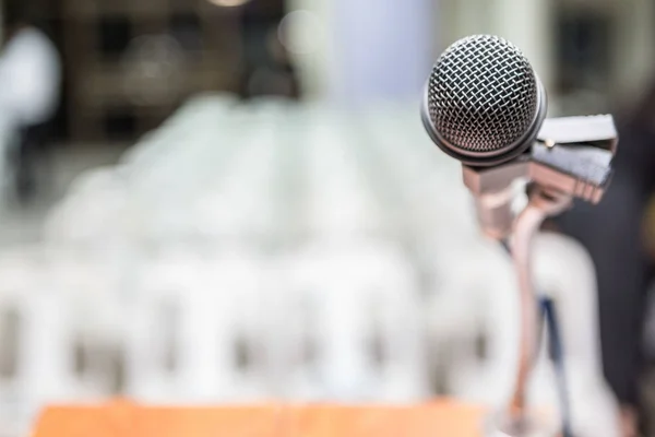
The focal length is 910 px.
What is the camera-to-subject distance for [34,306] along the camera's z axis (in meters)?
2.37

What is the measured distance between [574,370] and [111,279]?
127cm

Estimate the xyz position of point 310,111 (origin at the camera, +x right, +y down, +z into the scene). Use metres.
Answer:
(-0.10, -0.65, 5.61)

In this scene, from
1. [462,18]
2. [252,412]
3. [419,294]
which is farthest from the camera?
[462,18]

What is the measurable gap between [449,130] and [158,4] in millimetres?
8698

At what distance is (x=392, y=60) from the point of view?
19.0 feet

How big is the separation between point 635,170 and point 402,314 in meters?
0.68

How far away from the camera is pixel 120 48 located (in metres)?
8.94

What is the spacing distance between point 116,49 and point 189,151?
5.83 metres

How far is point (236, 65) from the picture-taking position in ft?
29.4

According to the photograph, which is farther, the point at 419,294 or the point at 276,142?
the point at 276,142

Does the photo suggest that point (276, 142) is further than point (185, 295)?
Yes

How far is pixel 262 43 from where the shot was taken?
891 centimetres

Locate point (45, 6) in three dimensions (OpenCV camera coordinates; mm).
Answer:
(-2736, -2059, 8852)

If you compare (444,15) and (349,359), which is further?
(444,15)

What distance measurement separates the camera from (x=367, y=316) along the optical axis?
2.47m

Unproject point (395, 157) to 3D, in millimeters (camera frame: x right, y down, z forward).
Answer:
(309, -275, 4141)

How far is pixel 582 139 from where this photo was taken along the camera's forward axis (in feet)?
2.40

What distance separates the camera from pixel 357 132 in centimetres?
526

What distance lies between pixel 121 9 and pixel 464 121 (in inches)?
346

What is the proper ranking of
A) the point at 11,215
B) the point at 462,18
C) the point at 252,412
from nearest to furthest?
the point at 252,412, the point at 11,215, the point at 462,18

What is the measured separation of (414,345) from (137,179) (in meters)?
1.26

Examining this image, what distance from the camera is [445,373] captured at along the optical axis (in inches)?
112
